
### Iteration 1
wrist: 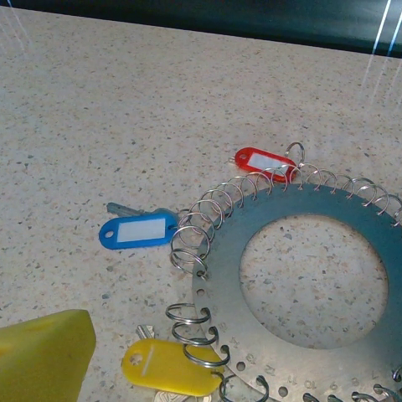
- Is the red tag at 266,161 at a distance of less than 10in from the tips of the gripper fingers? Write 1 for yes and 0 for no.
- 1

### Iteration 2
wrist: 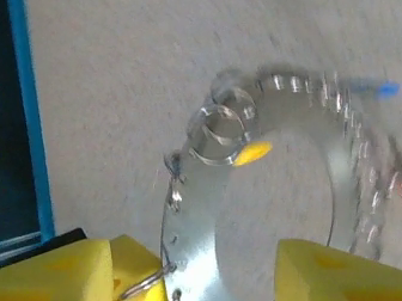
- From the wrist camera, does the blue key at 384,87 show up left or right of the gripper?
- Right
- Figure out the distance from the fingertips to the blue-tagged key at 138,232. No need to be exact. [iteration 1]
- ~5in
